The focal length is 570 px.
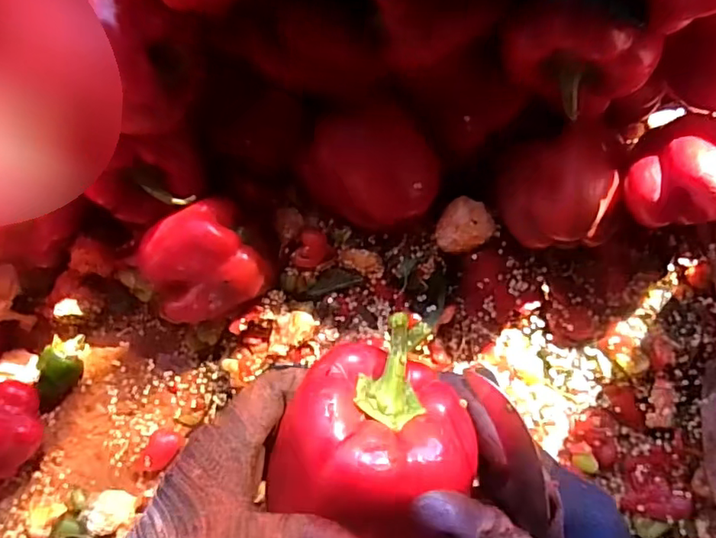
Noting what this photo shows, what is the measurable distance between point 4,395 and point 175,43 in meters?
0.314

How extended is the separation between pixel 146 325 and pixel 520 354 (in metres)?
0.318

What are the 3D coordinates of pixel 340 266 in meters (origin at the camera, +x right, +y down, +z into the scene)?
(-0.014, -0.002, 0.455)

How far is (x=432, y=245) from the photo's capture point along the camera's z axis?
441 millimetres

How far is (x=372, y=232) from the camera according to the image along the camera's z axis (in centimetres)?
44.2

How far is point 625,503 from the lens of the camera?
0.435m

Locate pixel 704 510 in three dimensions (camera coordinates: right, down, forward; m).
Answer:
(0.262, 0.183, 0.428)

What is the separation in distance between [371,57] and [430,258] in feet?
0.501

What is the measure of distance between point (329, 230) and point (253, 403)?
21.2 centimetres

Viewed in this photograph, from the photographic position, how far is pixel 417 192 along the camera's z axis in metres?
0.408

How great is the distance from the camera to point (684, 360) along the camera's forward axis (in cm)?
43.1

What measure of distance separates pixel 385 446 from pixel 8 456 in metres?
0.382

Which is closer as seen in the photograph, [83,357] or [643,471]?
[643,471]

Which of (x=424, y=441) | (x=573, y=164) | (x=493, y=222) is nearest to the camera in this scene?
(x=424, y=441)

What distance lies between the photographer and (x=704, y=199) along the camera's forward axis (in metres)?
0.351

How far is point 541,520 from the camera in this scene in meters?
0.234

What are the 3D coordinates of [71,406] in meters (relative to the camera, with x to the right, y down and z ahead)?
(-0.253, 0.121, 0.499)

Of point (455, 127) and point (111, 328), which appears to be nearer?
point (455, 127)

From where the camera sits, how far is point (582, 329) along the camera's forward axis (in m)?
0.442

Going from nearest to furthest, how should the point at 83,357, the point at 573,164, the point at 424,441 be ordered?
the point at 424,441 < the point at 573,164 < the point at 83,357

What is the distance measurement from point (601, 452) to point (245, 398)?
0.312m

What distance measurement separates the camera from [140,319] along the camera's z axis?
49.8 cm

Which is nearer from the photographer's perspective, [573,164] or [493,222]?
[573,164]
